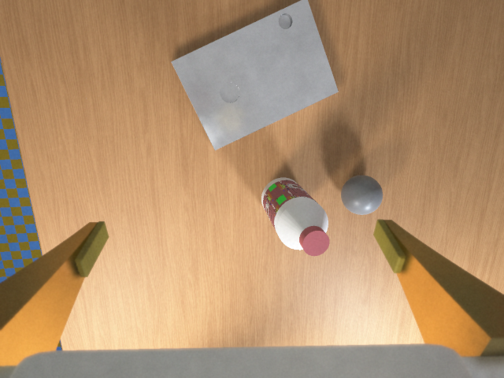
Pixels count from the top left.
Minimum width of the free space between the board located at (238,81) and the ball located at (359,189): 121 mm
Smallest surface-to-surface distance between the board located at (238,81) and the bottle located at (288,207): 79 mm
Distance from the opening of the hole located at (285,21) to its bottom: 10 mm
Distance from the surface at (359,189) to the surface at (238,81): 222 mm
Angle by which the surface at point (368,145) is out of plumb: 90°
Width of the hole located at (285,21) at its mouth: 18 mm
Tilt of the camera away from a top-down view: 19°
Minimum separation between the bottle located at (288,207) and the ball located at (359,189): 52 mm
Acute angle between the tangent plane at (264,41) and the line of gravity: 90°
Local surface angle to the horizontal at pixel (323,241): 0°
